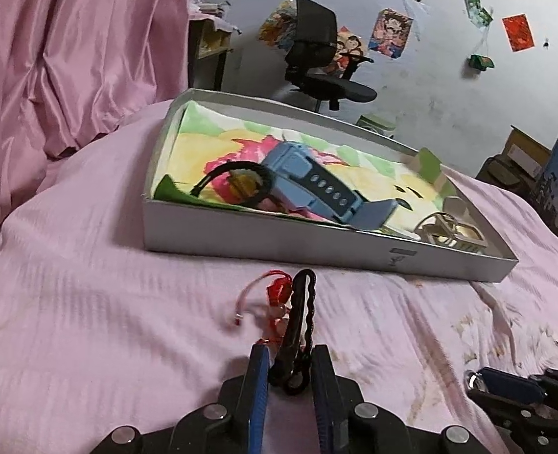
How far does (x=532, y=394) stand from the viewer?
11.8 cm

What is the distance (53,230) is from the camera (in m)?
0.150

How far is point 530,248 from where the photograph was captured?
368 millimetres

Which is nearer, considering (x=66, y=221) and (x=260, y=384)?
(x=260, y=384)

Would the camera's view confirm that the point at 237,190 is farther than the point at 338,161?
No

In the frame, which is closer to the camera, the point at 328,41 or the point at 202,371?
the point at 202,371

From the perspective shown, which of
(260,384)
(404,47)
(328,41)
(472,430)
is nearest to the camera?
(260,384)

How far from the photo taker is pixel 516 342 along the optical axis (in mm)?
177

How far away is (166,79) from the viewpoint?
0.789 metres

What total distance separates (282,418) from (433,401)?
7.9 centimetres

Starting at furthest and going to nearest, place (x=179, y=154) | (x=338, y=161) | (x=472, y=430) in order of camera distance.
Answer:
(x=338, y=161), (x=179, y=154), (x=472, y=430)

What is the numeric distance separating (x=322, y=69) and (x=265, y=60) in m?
0.394

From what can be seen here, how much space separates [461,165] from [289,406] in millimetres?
2803

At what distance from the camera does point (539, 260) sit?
34.2cm

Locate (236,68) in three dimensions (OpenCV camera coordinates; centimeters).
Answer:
(-28.8, -108.6, 184.2)

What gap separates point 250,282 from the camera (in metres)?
0.154

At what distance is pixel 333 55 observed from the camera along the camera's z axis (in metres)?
1.670

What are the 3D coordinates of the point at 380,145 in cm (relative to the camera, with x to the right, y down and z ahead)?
(14.7, -12.5, 41.9)

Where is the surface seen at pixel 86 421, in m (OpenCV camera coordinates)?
(-0.064, 0.059, 0.068)

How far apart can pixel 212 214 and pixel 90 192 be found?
0.111 meters

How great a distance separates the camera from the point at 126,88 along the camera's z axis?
675 millimetres

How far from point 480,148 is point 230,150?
2.718m

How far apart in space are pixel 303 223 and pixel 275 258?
28mm
